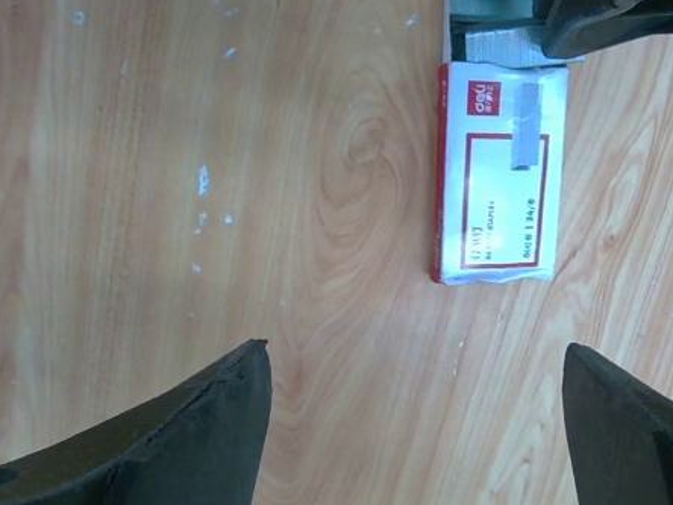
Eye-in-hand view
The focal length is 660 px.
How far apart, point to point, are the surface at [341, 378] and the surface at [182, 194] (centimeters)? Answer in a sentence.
The Euclidean distance from the surface at [341, 378] to the surface at [182, 194] measures 7.8 centimeters.

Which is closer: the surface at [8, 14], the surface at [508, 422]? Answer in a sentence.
In this photo, of the surface at [8, 14] and the surface at [508, 422], the one closer to the camera is the surface at [8, 14].

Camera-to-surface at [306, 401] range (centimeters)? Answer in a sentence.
Along the camera's viewing axis, the surface at [306, 401] is 22.3 centimeters out.

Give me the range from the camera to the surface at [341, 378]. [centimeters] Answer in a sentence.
The scene depth at the surface at [341, 378] is 22.3 centimeters.

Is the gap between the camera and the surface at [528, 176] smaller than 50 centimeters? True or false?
true

